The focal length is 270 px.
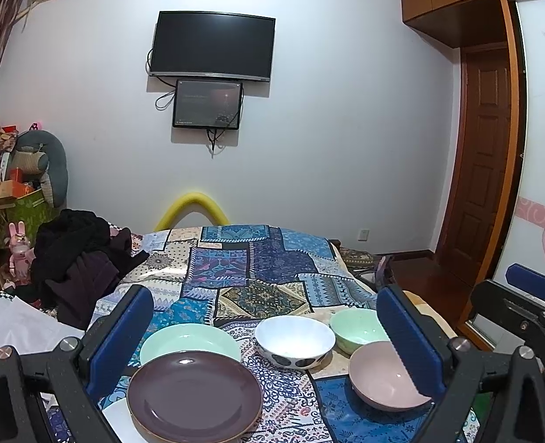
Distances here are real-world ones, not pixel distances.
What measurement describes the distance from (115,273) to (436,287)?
2.170 metres

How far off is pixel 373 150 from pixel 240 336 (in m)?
1.740

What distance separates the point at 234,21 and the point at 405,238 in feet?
7.142

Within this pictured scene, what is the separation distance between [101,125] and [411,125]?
224.9cm

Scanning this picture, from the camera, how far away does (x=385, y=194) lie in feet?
6.540

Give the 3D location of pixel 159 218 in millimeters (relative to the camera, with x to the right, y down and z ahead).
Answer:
(-730, -14, 1644)

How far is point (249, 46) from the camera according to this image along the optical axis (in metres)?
1.362

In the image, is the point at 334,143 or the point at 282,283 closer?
the point at 282,283

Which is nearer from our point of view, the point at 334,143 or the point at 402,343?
the point at 402,343

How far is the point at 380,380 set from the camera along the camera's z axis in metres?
0.373

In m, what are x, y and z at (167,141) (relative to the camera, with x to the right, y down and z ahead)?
(-0.642, -0.488, 1.506)

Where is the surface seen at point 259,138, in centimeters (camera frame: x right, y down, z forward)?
(-7.9, -52.0, 163.6)

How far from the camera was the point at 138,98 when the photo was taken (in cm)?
137.5

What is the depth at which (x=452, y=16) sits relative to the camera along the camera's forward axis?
1159mm

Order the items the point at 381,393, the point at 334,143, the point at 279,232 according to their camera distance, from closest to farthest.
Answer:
the point at 381,393 → the point at 279,232 → the point at 334,143

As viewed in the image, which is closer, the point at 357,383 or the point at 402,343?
the point at 402,343

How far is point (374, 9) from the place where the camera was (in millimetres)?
1477

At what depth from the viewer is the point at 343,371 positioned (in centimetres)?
40.4

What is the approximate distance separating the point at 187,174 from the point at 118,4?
4.329 ft

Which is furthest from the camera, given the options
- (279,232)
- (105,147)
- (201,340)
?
(105,147)

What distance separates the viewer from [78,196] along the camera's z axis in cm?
144.8

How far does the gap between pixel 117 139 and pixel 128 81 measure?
0.372m

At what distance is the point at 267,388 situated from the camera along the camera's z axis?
363 mm
